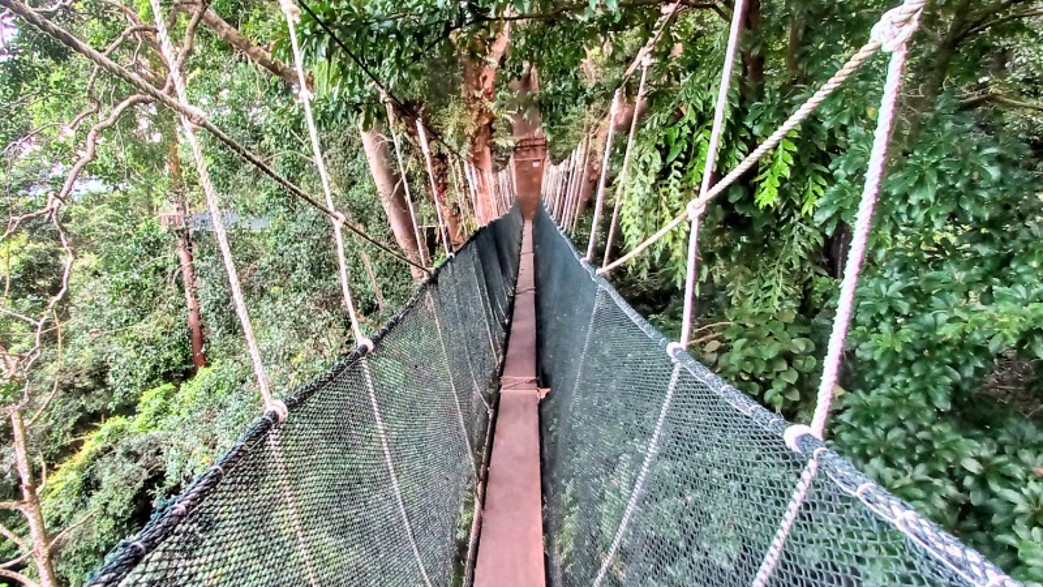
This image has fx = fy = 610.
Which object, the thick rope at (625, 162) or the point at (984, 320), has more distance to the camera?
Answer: The thick rope at (625, 162)
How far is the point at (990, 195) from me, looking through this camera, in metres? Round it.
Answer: 2.8 m
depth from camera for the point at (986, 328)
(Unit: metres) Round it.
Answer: 2.8 m
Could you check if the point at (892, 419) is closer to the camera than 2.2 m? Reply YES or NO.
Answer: NO
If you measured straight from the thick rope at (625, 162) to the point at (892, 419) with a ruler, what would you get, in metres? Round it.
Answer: 2.1 m
